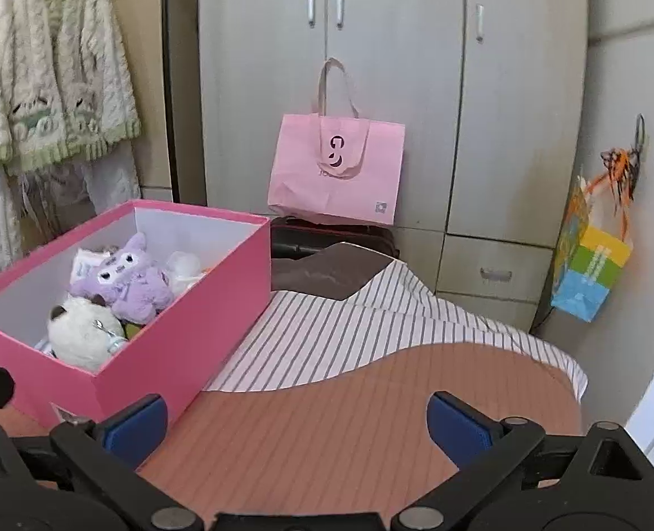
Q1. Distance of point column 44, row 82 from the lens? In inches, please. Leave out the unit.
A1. 32.8

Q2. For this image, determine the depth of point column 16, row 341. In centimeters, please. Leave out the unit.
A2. 23.4

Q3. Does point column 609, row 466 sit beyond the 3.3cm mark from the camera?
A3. yep

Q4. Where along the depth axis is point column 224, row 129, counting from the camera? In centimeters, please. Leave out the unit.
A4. 109.9

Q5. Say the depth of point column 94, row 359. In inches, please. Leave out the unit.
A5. 12.7

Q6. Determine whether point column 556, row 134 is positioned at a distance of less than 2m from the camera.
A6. yep

